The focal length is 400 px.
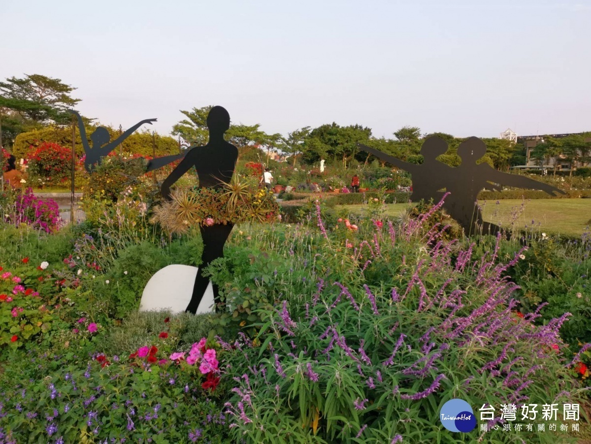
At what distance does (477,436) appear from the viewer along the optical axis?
1.71m

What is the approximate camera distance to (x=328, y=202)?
11.3 metres

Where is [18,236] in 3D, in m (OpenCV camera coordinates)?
(-3.51, 0.19, 5.07)

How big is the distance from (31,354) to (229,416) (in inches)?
70.3

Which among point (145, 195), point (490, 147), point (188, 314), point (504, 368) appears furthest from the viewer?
point (490, 147)

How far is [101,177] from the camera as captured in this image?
24.8 ft

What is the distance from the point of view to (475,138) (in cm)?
520

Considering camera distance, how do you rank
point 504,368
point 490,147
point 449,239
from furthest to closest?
point 490,147 → point 449,239 → point 504,368

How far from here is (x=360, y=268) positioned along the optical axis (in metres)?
3.17

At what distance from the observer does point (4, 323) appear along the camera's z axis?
10.8 feet

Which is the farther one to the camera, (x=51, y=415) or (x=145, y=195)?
(x=145, y=195)

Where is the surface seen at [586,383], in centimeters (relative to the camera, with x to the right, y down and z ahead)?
(199, 111, 274)

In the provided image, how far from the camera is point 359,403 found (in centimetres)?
162

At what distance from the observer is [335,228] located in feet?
14.0

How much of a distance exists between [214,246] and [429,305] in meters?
2.20

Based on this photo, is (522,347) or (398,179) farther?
(398,179)

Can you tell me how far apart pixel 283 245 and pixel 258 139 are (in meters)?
30.6

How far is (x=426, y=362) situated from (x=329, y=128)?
33340 mm

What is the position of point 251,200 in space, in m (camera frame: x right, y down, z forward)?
(-0.41, -0.20, 3.72)

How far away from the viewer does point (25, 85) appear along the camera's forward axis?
1280 inches

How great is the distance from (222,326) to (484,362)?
1575 millimetres

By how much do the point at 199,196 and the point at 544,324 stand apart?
2.82 m

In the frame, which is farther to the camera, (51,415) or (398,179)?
(398,179)
